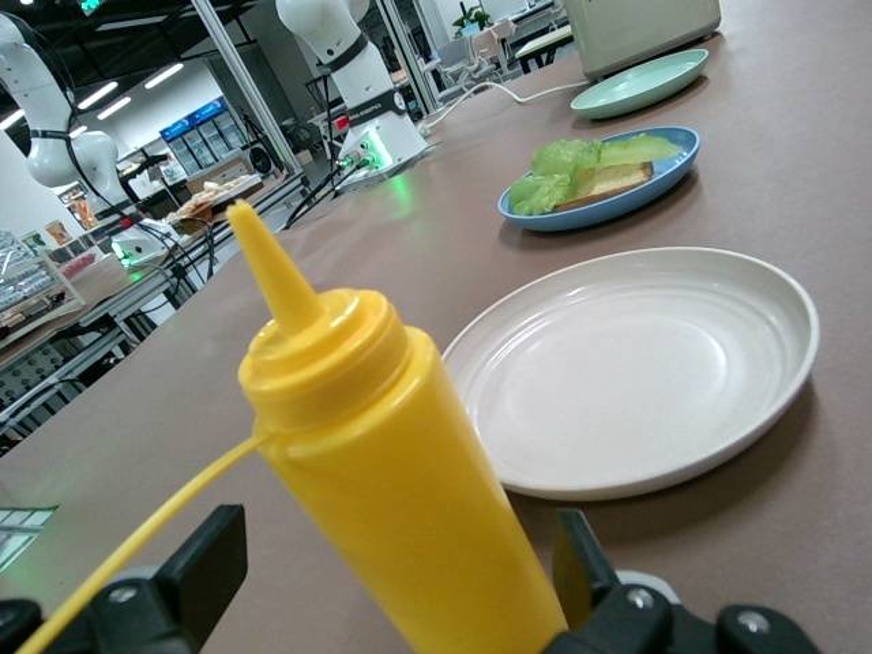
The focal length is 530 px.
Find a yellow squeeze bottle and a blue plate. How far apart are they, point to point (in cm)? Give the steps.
Yellow squeeze bottle: pixel (361, 423), depth ~ 10.4 cm
Blue plate: pixel (671, 169), depth ~ 43.7 cm
Difference in the image plane ~ 25.8 cm
Depth difference = 43.7 - 10.4 = 33.3 cm
Straight-line distance = sqrt(difference in the image plane**2 + depth difference**2) = sqrt(25.8**2 + 33.3**2) = 42.1 cm
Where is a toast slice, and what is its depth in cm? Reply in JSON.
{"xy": [613, 180], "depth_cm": 49.0}
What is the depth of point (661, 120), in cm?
64.9
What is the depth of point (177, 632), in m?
0.090
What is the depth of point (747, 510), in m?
0.199
